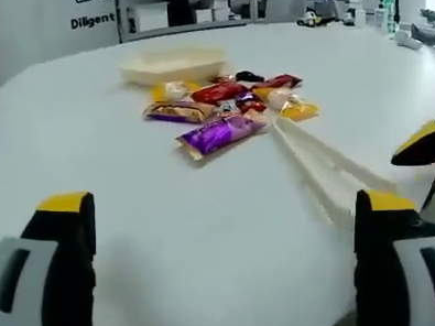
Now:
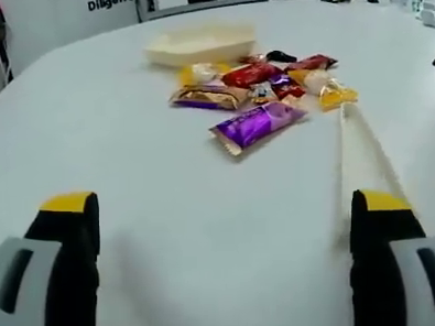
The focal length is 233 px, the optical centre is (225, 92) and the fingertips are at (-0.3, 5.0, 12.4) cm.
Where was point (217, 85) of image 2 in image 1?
[186, 101]
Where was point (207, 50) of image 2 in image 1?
[180, 69]
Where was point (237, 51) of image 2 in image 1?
[207, 71]
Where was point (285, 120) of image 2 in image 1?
[245, 131]
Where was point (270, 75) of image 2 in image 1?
[236, 93]
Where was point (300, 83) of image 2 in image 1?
[263, 99]
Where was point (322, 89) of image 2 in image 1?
[283, 105]
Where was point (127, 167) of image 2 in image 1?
[102, 172]
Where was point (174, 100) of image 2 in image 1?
[146, 114]
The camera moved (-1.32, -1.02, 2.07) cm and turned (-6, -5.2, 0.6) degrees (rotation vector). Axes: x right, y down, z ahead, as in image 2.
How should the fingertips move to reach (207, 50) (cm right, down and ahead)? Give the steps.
In image 1: (180, 69)
Lens distortion: small
Corrected for the turn = (180, 69) rotated by (6, 5.2, -0.6) degrees = (201, 45)
Shift in x = 201 - 207 = -6 px, too small to triangulate
Estimated depth ≈ 33.1 cm
Right of the camera = (x - centre x) × depth / focal length = (207 - 225) × 33.1 / 233 = -2.6 cm
Down from the camera = (y - centre y) × depth / focal length = (50 - 92) × 33.1 / 233 = -6.0 cm
Offset = (right, down, depth) - fingertips = (-2.6, -6.0, 33.1) - (-0.3, 5.0, 12.4) = (-2.3, -11.0, 20.7) cm
Between the fingers? no
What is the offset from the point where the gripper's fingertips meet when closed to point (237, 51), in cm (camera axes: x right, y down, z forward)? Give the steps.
In image 1: (207, 71)
Lens distortion: small
Corrected for the turn = (207, 71) rotated by (6, 5.2, -0.6) degrees = (228, 46)
Shift in x = 228 - 237 = -9 px, too small to triangulate
Estimated depth ≈ 35.6 cm
Right of the camera ≈ 1.9 cm
Down from the camera ≈ -6.4 cm
Offset = (right, down, depth) - fingertips = (1.9, -6.4, 35.6) - (-0.3, 5.0, 12.4) = (2.2, -11.4, 23.2) cm
Between the fingers? no
